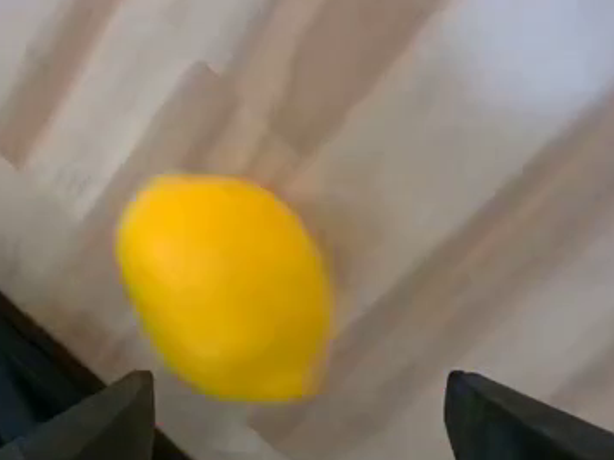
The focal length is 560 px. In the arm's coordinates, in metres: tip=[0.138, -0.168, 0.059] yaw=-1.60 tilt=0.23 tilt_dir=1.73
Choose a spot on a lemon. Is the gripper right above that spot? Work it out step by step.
Lemon: pixel (225, 285)
Spot straight below the gripper: (334, 274)
Gap right in the image: about -0.024 m
Gap up in the image: about 0.008 m
Image right, in the arm's axes = (cos(yaw), sin(yaw)) = (cos(-1.60), sin(-1.60)) = (-0.029, -1.000)
Image up, in the arm's axes = (-sin(yaw), cos(yaw)) = (1.000, -0.029)
Move = gap right * image right + gap up * image up = -0.024 * (-0.029, -1.000) + 0.008 * (1.000, -0.029) = (0.009, 0.024) m
Goal = tip + move = (0.138, -0.168) + (0.009, 0.024) = (0.147, -0.144) m
Distance to move = sqrt(0.009^2 + 0.024^2) = 0.026 m
Lined up (within 0.02 m)? 0.026 >= 0.02, so no
